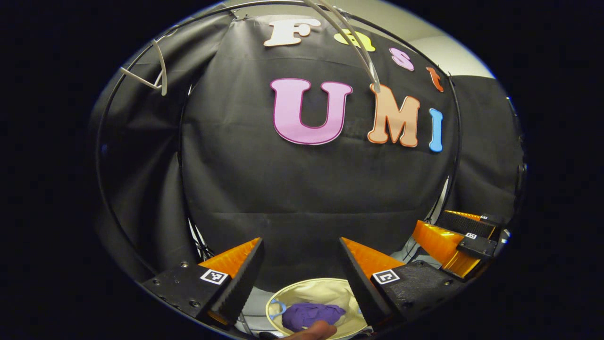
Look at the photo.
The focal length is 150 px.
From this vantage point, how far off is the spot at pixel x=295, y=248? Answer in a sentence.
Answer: The depth is 23.9 in.
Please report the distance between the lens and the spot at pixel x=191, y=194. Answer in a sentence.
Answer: It's roughly 18.2 in from the lens.
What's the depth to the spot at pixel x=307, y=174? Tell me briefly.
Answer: About 21.1 in from the camera.
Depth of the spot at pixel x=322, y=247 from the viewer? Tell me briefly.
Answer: Approximately 25.0 in.
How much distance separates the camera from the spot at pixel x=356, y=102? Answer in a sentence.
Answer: That's 19.1 in.
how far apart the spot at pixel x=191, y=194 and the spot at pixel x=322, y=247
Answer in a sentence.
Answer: My estimate is 24.9 in.
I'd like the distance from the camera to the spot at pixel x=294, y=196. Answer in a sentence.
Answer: The camera is 21.6 in from the spot at pixel x=294, y=196.
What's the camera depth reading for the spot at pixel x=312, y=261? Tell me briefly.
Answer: Estimated at 25.8 in.
